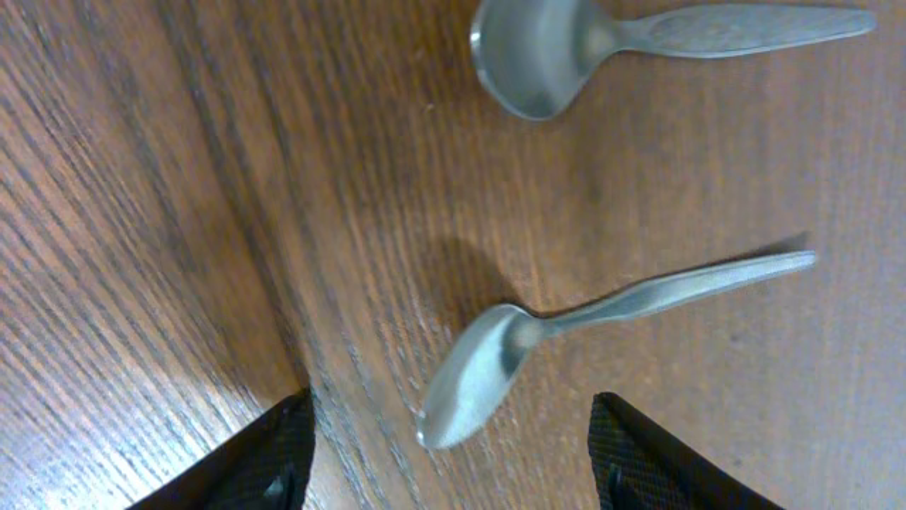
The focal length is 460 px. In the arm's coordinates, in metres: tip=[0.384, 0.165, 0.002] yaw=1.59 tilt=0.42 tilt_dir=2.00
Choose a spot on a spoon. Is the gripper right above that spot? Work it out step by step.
Spoon: at (499, 340)
Spot straight below the gripper: (427, 381)
Offset right in the image ≈ 0.018 m
Offset up in the image ≈ 0.008 m
Image right, in the arm's axes = (cos(yaw), sin(yaw)) = (cos(1.59), sin(1.59)) = (-0.019, 1.000)
Image up, in the arm's axes = (-sin(yaw), cos(yaw)) = (-1.000, -0.019)
Move = offset right × image right + offset up × image up = 0.018 × (-0.019, 1.000) + 0.008 × (-1.000, -0.019) = (-0.008, 0.018) m
New position = tip + move = (0.384, 0.165) + (-0.008, 0.018) = (0.376, 0.183) m
Distance to move = √((-0.008)² + 0.018²) = 0.01970 m
Lined up (within 0.02 m)? 0.01970 < 0.02, so yes
